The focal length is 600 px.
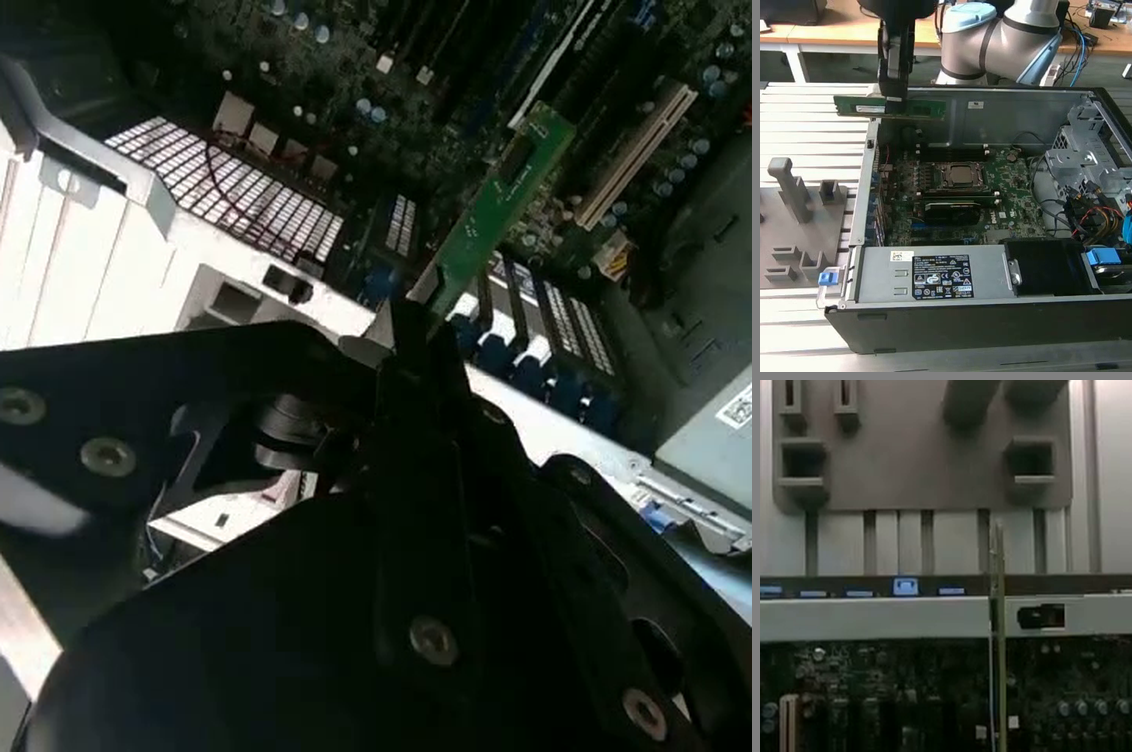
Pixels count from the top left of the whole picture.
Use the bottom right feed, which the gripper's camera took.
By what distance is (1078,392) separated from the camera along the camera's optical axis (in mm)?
429

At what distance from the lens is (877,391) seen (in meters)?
0.412

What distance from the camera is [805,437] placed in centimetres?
40.8

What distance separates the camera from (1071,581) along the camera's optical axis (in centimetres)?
40.2

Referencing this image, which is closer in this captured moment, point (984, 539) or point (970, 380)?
point (970, 380)

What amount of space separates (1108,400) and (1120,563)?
120 millimetres

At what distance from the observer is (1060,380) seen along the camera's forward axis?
1.269ft

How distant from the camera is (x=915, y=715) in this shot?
0.388 meters

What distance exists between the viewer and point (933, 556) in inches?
16.34

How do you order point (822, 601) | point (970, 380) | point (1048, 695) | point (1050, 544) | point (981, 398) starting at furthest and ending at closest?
point (1050, 544) → point (1048, 695) → point (981, 398) → point (970, 380) → point (822, 601)

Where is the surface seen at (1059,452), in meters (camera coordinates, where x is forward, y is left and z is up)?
(0.419, -0.080, 0.080)

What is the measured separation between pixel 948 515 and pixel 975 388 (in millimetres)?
100

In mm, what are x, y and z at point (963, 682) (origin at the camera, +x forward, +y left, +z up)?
(393, -12, -76)

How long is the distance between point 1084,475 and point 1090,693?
15.3cm

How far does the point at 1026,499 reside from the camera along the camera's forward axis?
1.371 feet

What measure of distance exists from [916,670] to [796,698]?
0.254 ft

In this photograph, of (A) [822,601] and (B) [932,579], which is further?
(B) [932,579]

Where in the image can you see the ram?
(999, 638)
